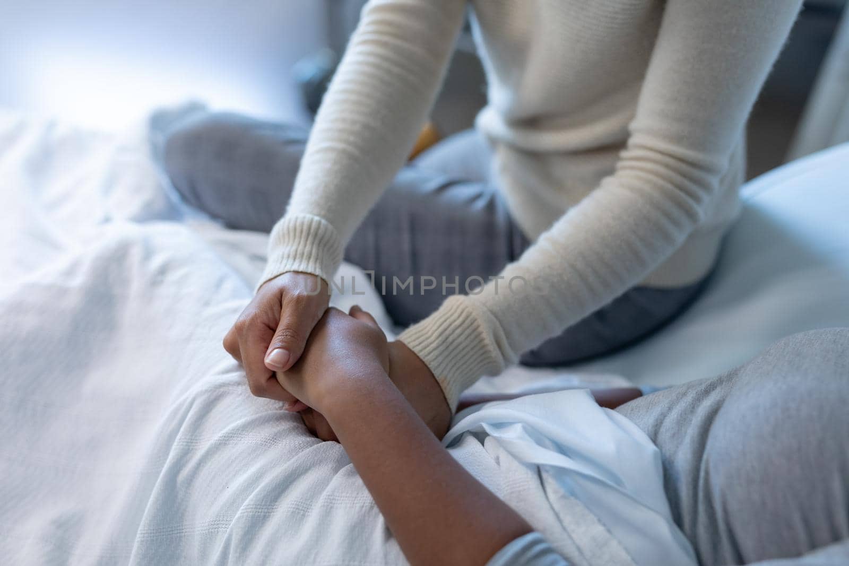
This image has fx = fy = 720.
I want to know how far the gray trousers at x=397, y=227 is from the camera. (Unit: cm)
85.5

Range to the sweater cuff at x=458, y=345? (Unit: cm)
65.0

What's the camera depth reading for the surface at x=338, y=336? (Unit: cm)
62.1

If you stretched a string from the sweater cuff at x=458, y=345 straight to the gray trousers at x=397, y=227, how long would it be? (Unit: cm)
24.6

